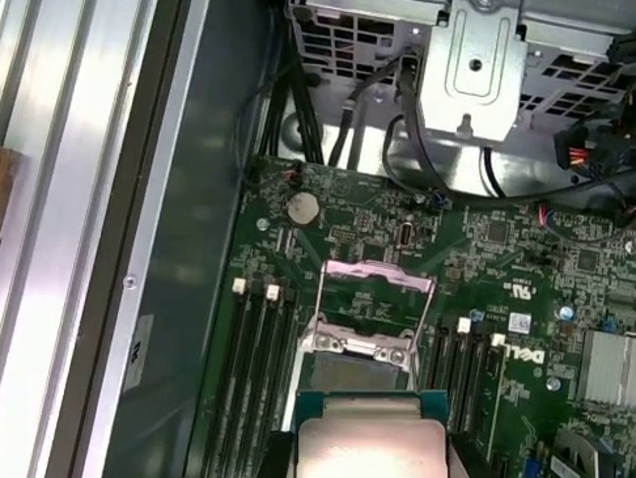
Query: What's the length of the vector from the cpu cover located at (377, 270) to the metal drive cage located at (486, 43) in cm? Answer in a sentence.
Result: Going straight from the cpu cover located at (377, 270) to the metal drive cage located at (486, 43) covers 12.6cm.
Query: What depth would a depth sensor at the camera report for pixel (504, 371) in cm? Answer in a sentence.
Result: Seen from the camera, pixel (504, 371) lies at a depth of 31.1cm.
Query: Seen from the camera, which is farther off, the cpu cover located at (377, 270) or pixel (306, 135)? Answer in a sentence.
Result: In this photo, of the cpu cover located at (377, 270) and pixel (306, 135), the more distant one is pixel (306, 135).
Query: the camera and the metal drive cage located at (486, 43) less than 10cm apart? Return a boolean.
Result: false
